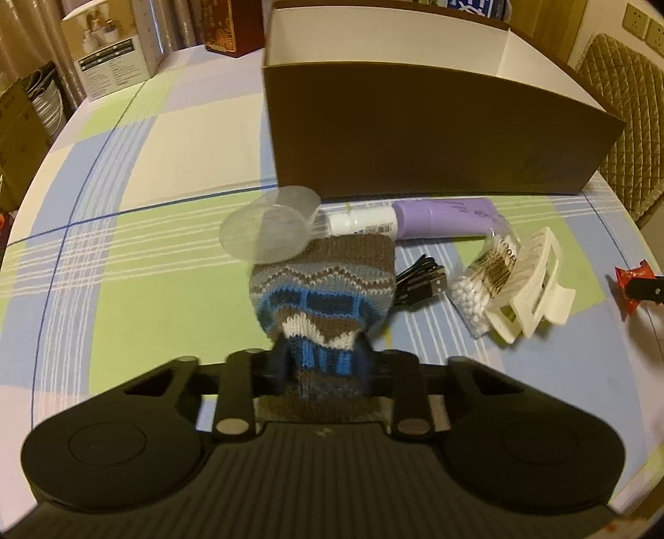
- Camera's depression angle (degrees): 61°
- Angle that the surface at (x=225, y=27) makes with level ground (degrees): 89°
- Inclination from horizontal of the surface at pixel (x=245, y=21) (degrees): 89°
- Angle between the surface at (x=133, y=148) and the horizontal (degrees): 0°
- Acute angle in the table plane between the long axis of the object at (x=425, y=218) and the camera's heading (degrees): 71°
